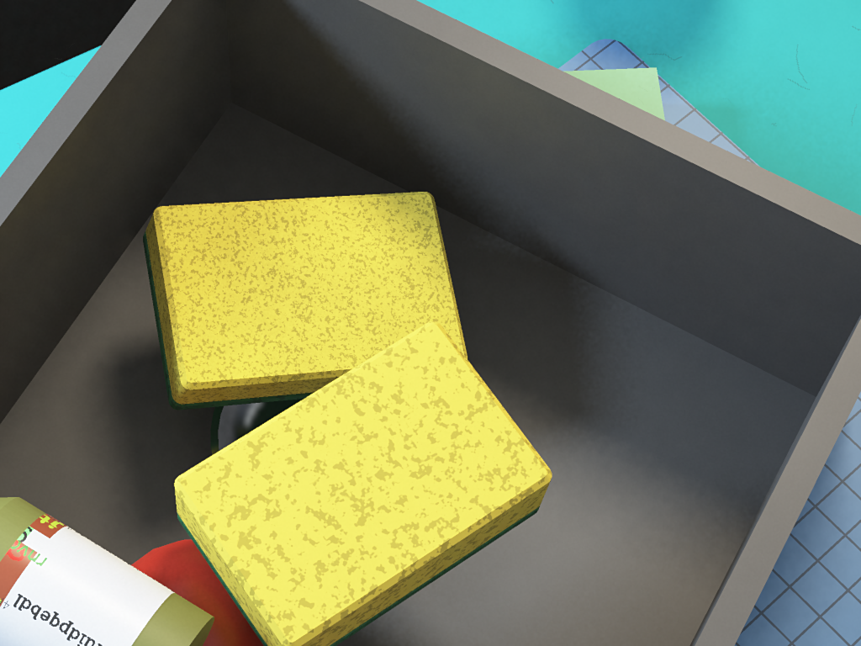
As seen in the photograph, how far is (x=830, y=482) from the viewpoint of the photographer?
2.664ft

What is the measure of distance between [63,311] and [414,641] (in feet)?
0.628

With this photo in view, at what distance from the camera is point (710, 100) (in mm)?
892

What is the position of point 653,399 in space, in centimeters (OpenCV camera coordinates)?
(9.1, 3.1, 82.1)

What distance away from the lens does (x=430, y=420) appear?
0.685 m

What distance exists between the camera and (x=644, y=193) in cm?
76.8

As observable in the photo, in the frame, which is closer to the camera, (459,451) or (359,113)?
(459,451)

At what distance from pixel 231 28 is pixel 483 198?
0.123 m

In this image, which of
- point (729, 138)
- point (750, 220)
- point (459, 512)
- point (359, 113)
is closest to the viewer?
point (459, 512)

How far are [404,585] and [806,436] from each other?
0.146 metres

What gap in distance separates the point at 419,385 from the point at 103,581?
0.127 m

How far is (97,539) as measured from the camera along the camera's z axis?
2.560ft

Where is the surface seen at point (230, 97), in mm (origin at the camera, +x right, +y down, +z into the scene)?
(-86, -97, 870)

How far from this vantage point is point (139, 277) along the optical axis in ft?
2.732

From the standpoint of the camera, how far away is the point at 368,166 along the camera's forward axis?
2.816 ft

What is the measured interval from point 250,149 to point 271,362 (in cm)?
14.1

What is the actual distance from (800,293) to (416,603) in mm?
188

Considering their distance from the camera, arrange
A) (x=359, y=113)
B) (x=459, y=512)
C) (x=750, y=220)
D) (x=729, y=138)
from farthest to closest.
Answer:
(x=729, y=138)
(x=359, y=113)
(x=750, y=220)
(x=459, y=512)

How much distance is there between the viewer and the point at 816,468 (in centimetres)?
68.3

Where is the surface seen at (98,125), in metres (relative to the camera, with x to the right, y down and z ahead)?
(-0.122, -0.073, 0.747)

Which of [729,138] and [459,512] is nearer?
[459,512]

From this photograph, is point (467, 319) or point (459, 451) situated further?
point (467, 319)

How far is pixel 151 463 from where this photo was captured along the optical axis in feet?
2.610
